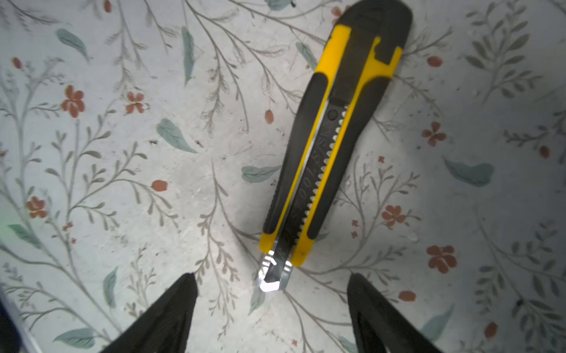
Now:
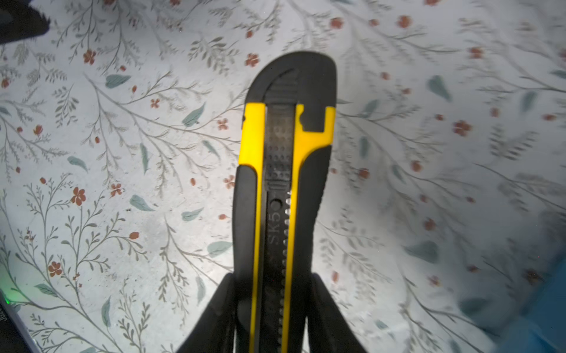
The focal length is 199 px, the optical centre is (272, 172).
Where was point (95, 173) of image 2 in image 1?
[101, 67]
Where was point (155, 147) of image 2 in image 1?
[209, 39]
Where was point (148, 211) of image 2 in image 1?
[186, 152]
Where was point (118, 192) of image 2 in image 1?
[137, 109]
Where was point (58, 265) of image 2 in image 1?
[42, 203]
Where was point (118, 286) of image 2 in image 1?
[130, 257]
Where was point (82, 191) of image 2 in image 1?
[80, 94]
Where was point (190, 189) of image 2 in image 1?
[263, 128]
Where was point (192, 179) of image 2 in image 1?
[268, 112]
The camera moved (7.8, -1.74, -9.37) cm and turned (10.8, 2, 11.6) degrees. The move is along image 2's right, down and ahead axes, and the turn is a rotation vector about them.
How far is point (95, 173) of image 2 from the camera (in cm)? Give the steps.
In image 1: (101, 67)
Lens distortion: small, but non-square pixels can throw off triangulation
Estimated depth ≈ 23.1 cm
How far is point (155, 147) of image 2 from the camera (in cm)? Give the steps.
In image 1: (209, 39)
Lens distortion: small, but non-square pixels can throw off triangulation
Estimated depth ≈ 22.9 cm
